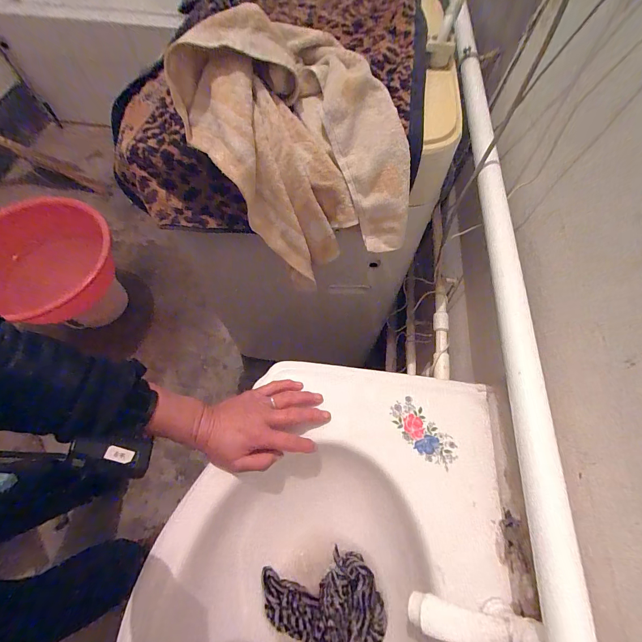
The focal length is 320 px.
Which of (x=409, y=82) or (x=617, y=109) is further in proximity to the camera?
(x=409, y=82)

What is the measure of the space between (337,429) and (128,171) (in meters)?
0.475

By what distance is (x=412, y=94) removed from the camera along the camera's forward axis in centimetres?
41.5

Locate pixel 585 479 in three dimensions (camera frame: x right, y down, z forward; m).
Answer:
(0.244, 0.146, 0.304)

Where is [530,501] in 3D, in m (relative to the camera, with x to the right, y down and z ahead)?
(0.201, 0.174, 0.317)

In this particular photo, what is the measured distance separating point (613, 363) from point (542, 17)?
0.527 m

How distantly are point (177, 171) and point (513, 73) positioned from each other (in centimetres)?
57.7

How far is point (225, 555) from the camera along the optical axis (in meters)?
0.391

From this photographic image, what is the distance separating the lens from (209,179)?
1.465 feet

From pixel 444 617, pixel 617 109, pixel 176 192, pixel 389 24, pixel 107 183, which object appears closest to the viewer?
pixel 444 617

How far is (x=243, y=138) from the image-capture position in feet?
1.179

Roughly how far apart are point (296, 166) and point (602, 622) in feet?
1.710

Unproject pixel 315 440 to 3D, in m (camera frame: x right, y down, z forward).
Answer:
(-0.007, 0.150, 0.407)

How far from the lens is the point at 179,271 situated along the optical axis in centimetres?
130.5

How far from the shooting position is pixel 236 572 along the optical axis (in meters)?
0.397

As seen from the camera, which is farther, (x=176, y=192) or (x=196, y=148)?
(x=176, y=192)

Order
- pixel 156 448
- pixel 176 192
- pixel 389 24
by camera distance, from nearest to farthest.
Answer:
pixel 176 192 < pixel 389 24 < pixel 156 448

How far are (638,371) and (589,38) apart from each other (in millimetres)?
363

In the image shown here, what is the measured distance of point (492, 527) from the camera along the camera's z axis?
370 mm

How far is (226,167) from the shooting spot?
35.9 centimetres

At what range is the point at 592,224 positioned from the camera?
0.340 metres

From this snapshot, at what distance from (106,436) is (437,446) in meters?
0.373

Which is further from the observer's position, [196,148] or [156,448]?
[156,448]
